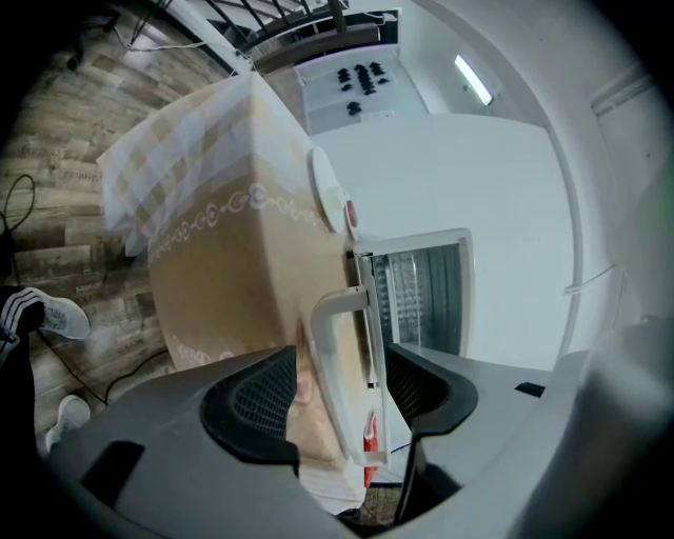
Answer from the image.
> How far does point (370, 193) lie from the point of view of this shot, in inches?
25.1 inches, roughly.
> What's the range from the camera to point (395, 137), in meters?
Close to 0.584 meters.
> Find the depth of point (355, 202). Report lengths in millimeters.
Point (355, 202) sits about 652 millimeters away.
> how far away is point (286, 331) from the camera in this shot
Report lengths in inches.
Point (286, 331) sits about 4.3 inches away.
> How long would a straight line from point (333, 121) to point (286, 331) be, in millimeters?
I'd say 1737 millimeters.
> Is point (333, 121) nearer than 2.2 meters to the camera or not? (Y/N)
Y.
